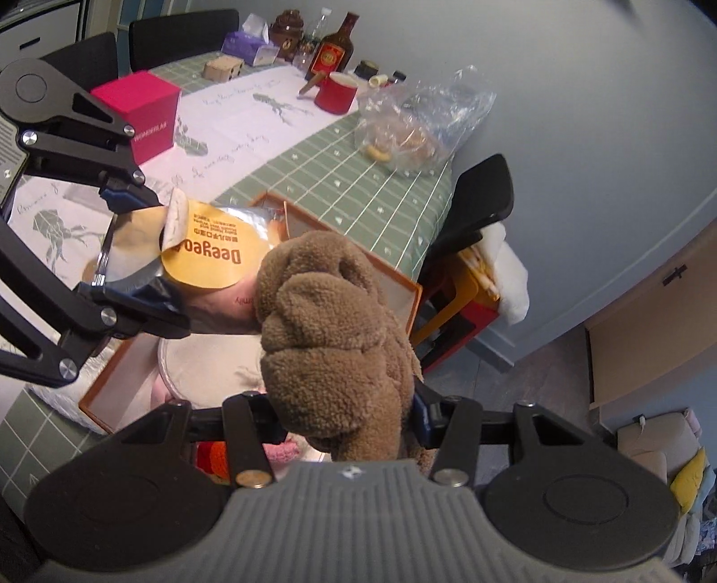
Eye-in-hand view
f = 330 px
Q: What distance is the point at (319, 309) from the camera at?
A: 0.092 m
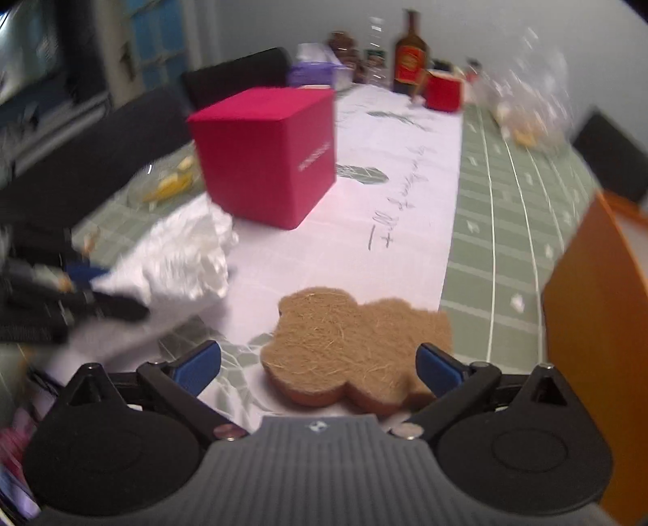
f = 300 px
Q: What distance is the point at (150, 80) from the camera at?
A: 1.255 m
